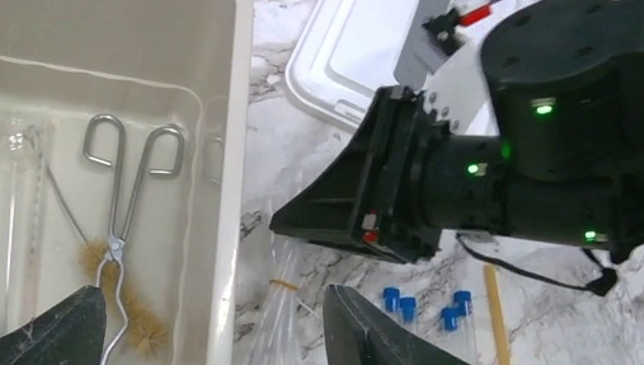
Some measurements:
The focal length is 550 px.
Q1. For point (419,78) and point (603,0), which is farther from the camera?
A1. point (419,78)

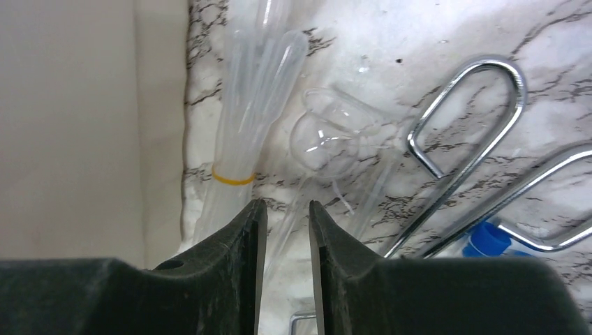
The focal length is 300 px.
Q2. For point (576,54) and point (140,179), which is farther from the camera?
A2. point (140,179)

